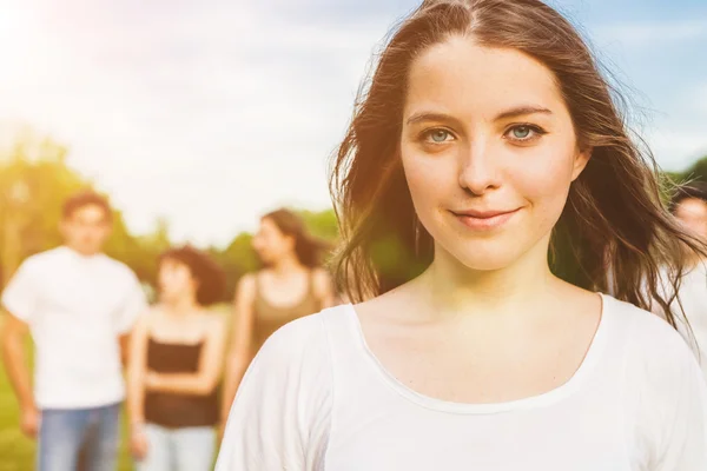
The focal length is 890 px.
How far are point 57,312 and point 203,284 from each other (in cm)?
50

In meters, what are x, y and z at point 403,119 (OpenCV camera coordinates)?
(0.06, -0.14, 1.05)

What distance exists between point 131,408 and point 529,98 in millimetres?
2471

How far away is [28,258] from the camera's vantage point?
124 inches

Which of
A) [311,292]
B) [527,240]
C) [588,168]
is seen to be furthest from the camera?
[311,292]

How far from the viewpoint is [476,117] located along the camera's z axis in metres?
0.95

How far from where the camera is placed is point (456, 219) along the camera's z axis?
97 cm

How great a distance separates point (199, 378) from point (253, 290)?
0.39 meters

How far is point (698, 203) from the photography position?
187 cm

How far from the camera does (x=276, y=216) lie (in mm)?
3186

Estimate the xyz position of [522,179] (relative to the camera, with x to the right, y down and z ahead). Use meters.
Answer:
(0.18, -0.06, 0.96)

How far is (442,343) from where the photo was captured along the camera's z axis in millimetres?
1058

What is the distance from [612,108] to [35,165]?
301 cm

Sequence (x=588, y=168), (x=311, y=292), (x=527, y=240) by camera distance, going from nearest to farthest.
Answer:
(x=527, y=240) < (x=588, y=168) < (x=311, y=292)

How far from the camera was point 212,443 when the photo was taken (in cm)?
306

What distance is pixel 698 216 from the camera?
1.83 meters

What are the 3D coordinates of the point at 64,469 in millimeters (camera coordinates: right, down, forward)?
(-957, 774, 2961)

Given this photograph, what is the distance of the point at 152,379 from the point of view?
3.07 metres

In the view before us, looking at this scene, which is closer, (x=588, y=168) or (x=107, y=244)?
(x=588, y=168)

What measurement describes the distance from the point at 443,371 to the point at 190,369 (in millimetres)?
2170

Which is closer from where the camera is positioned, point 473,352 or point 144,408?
point 473,352

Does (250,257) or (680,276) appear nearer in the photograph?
(680,276)

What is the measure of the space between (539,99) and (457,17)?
5.3 inches
